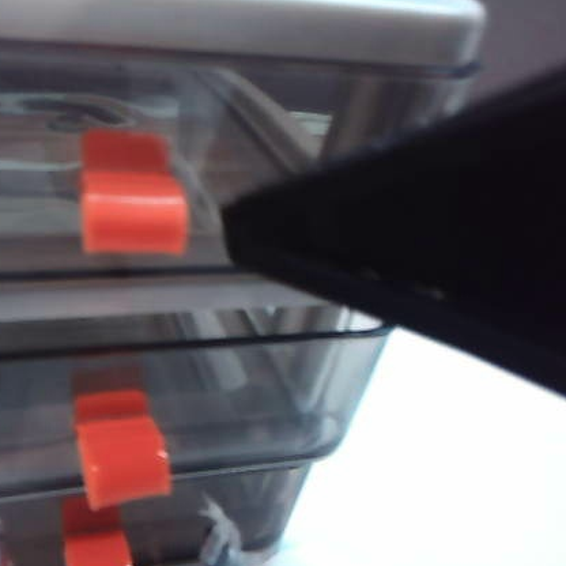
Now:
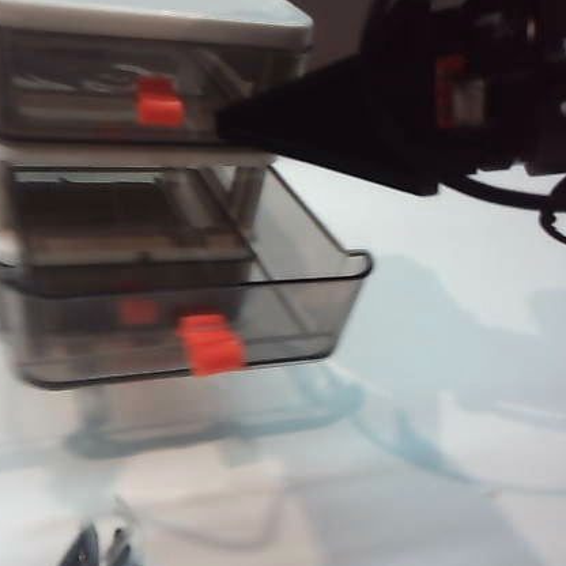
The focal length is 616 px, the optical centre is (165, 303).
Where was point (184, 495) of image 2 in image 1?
out of view
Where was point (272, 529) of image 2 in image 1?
out of view
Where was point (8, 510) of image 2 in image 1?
out of view
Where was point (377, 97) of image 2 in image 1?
moved
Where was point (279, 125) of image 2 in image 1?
moved
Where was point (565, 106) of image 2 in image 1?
moved
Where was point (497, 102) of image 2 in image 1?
moved
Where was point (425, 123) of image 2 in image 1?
moved
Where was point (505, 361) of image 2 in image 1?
out of view
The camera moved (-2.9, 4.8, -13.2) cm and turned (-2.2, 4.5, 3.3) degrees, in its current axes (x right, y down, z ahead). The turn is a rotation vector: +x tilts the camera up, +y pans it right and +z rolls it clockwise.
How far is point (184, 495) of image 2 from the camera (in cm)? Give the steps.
Same point in image 1: out of view, so can't triangulate
Depth ≈ 25.4 cm
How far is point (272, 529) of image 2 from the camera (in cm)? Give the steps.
Same point in image 1: out of view, so can't triangulate
Depth ≈ 24.6 cm
